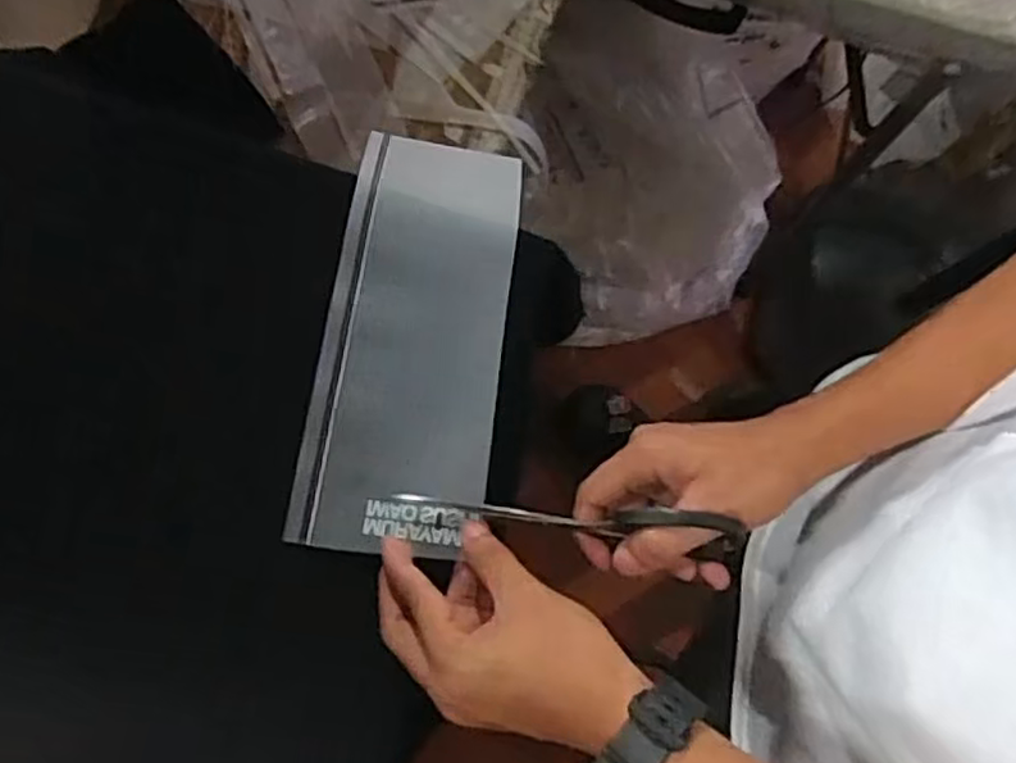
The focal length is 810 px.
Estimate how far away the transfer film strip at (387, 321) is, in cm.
50.0
